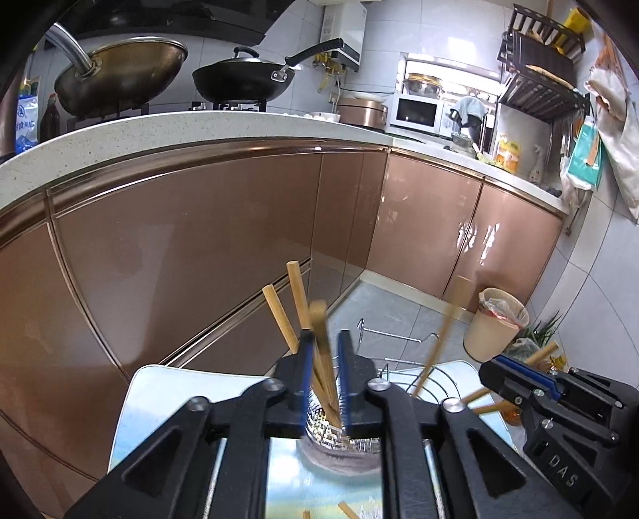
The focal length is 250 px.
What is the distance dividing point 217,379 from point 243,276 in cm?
22.4

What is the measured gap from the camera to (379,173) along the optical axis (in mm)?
997

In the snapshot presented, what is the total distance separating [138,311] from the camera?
282mm

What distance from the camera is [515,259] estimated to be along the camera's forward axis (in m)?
0.892

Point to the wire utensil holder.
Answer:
(340, 433)

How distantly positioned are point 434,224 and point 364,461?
3.460 ft

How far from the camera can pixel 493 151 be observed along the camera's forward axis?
1151 mm

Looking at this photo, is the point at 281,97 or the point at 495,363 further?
the point at 281,97

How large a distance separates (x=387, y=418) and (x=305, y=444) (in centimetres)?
21.4

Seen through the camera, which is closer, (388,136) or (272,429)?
(272,429)

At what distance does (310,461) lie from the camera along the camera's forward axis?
9.33 inches

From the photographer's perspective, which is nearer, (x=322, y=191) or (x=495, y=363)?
(x=495, y=363)

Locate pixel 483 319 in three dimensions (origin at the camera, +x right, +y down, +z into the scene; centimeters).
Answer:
(68.6, 20.6, 89.2)

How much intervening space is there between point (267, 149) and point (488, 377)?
1.482ft

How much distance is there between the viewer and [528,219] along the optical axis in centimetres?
79.0

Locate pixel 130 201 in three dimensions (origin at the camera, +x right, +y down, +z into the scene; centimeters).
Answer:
(-23.6, -8.6, 22.2)

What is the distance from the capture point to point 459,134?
1080 millimetres

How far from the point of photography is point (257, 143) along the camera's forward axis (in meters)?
0.371
